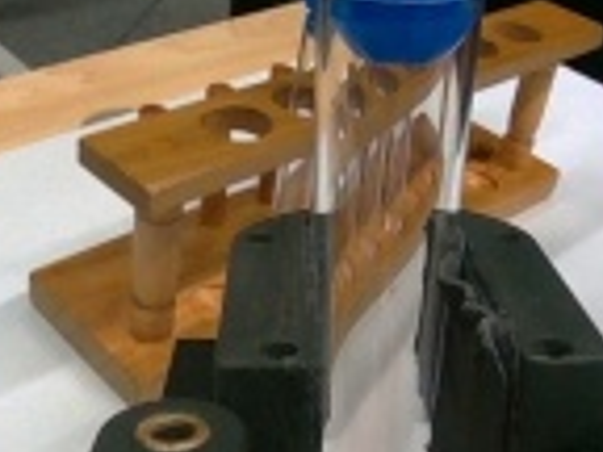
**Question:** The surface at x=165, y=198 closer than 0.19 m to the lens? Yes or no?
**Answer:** no

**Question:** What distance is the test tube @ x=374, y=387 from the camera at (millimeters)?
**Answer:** It's about 86 mm away.

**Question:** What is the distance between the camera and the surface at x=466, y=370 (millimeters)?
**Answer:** Close to 82 mm.

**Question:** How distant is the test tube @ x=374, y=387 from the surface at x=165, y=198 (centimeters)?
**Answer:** Approximately 17.3 cm.

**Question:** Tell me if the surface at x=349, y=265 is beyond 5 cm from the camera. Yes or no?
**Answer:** yes

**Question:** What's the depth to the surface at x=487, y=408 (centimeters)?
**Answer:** About 7.7 cm.

